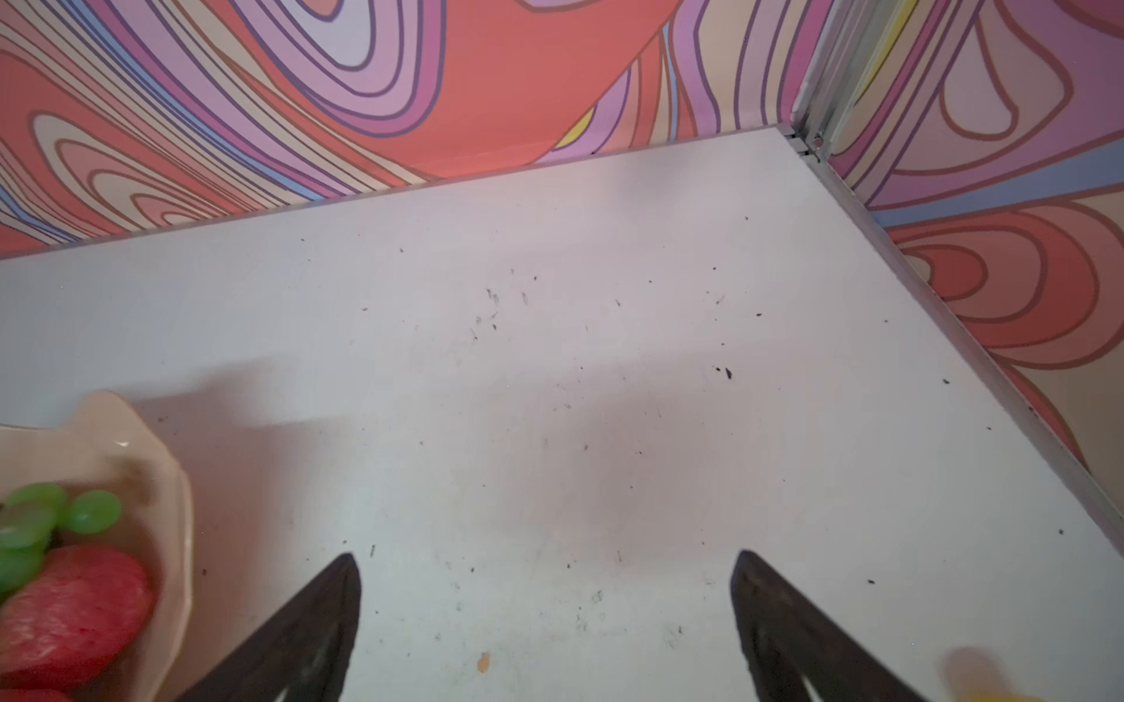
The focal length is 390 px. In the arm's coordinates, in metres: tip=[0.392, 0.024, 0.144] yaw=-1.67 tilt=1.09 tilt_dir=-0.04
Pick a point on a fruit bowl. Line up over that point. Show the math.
Fruit bowl: at (99, 449)
Going straight down, the gripper lands at: (568, 615)
Offset right in the picture ≈ -0.274 m
Offset up in the picture ≈ 0.079 m
Picture right, in the arm's axes = (cos(yaw), sin(yaw)) = (cos(-1.67), sin(-1.67)) = (-0.099, -0.995)
Picture up, in the arm's axes = (-sin(yaw), cos(yaw)) = (0.995, -0.099)
Move = offset right × picture right + offset up × picture up = -0.274 × (-0.099, -0.995) + 0.079 × (0.995, -0.099) = (0.106, 0.265) m
Target = tip + move = (0.392, 0.024) + (0.106, 0.265) = (0.498, 0.289) m
Length of the move = √(0.106² + 0.265²) = 0.285 m
Lined up already (within 0.02 m)? 0.285 ≥ 0.02, so no
